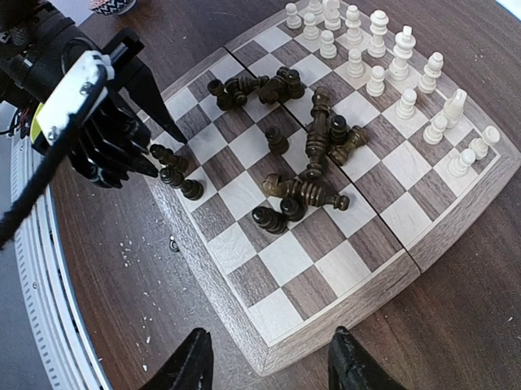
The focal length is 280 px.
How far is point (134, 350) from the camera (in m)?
0.231
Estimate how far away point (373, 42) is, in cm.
21.3
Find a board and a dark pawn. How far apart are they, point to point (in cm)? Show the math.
Board: pixel (281, 292), depth: about 19.1 cm
Dark pawn: pixel (272, 221), depth: about 18.7 cm
Difference across the image: about 5.3 cm
Depth difference = 19.1 - 18.7 = 0.4 cm
Straight-line distance = sqrt(difference across the image^2 + depth difference^2) = sqrt(5.3^2 + 0.4^2) = 5.3 cm
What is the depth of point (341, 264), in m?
0.186
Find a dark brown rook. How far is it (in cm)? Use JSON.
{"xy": [356, 137], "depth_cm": 19.2}
